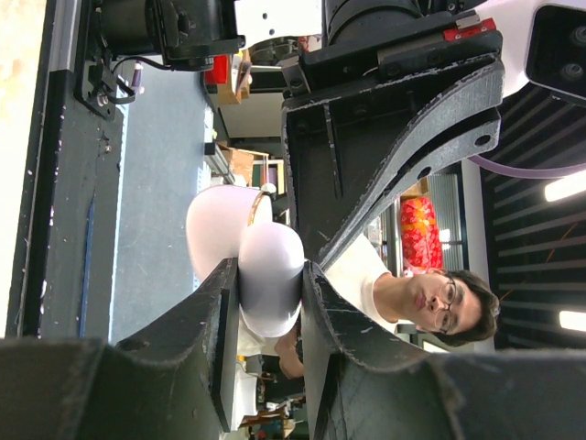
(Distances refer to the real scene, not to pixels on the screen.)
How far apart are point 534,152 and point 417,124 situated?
391.0 cm

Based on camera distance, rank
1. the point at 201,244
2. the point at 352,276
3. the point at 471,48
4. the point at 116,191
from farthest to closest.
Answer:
the point at 352,276 → the point at 116,191 → the point at 471,48 → the point at 201,244

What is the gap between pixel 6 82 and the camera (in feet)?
0.954

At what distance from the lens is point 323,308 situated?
97 mm

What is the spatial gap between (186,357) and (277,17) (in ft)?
1.479

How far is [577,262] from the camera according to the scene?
121.86 inches

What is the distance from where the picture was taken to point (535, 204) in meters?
3.557

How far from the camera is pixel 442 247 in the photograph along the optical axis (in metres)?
4.330

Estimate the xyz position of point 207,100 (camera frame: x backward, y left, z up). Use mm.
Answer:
(-932, 205, 285)

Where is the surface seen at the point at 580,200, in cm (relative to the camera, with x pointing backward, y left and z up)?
(-309.5, -215.8, 14.8)

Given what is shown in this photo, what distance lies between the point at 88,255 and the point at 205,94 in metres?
0.603

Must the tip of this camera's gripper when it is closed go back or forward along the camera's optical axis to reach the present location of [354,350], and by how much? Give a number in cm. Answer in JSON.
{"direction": "back", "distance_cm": 7.8}

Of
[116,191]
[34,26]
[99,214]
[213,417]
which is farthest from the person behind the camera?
[116,191]

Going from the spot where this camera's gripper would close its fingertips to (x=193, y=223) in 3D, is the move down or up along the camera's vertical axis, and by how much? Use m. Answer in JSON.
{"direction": "up", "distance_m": 0.018}

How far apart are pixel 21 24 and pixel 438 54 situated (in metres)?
0.325

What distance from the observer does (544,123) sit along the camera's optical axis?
11.124 feet

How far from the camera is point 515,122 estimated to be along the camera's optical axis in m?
3.686

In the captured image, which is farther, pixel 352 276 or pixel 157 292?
pixel 352 276

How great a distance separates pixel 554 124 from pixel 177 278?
357.7 centimetres

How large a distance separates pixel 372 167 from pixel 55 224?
0.304 metres

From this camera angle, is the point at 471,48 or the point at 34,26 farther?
the point at 34,26

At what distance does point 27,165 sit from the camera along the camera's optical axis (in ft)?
1.051

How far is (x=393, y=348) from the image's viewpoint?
0.075 m

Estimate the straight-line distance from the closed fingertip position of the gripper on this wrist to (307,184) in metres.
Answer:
0.059

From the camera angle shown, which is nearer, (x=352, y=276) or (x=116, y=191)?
(x=116, y=191)

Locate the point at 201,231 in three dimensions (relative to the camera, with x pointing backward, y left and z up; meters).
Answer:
(-0.143, 0.033, -0.004)

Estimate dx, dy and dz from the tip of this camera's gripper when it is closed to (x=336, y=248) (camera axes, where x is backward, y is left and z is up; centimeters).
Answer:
(-3.2, -2.9, 0.6)
